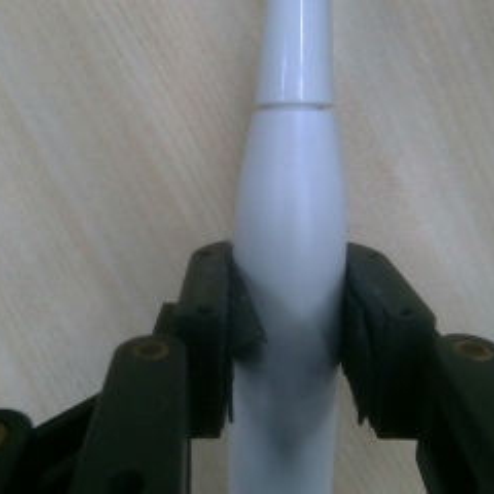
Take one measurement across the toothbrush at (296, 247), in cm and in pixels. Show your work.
Physical size ~ 2.2 cm
Edge pixels: (233, 246), (344, 248)
Size in the image = sqrt((344 - 233)**2 + (248 - 246)**2) = 111 px
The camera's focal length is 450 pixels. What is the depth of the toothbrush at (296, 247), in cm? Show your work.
Distance = focal length * physical size / size in the image = 450 * 2.2 / 111 = 8.9 cm
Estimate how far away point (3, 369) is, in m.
0.133
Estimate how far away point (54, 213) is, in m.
0.126
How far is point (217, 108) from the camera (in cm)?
12.2
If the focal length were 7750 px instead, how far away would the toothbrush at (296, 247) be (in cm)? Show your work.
Distance = focal length * physical size / size in the image = 7750 * 2.2 / 111 = 153.6 cm
